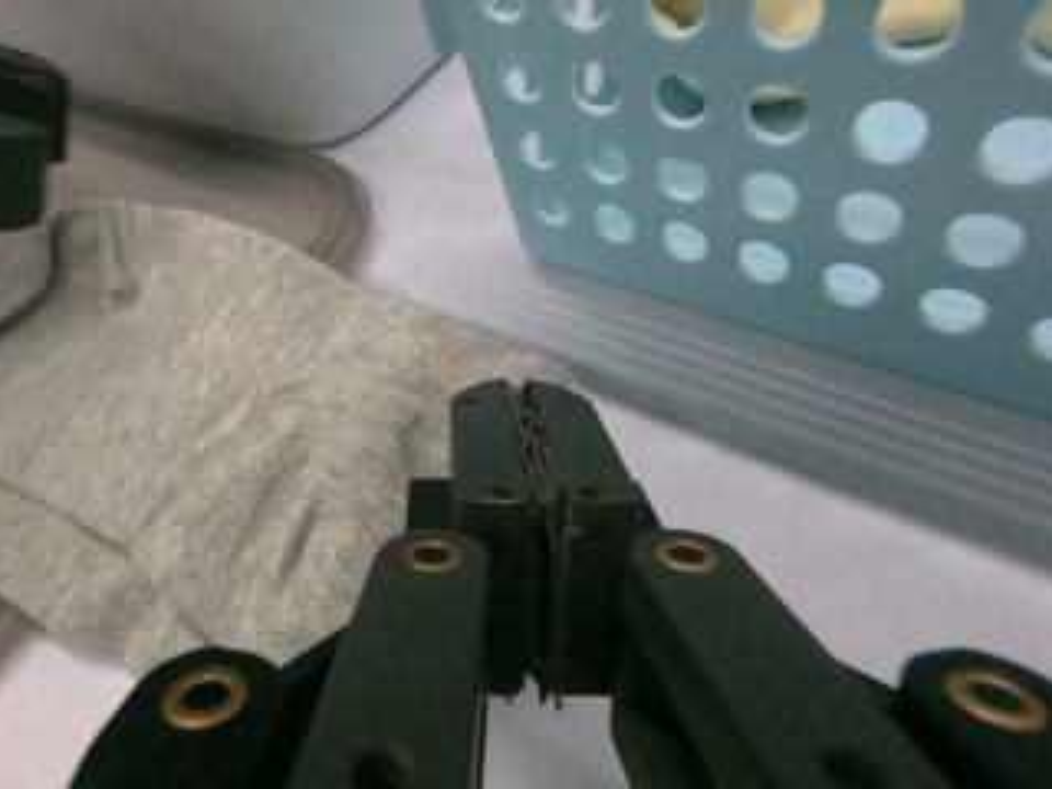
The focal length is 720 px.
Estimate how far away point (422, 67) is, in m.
0.23
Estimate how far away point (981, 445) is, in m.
0.12
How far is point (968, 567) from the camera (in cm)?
11.1
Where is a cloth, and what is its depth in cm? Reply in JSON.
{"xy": [146, 429], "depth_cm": 16.5}
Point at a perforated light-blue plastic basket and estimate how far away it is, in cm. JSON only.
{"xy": [872, 195], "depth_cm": 10.4}
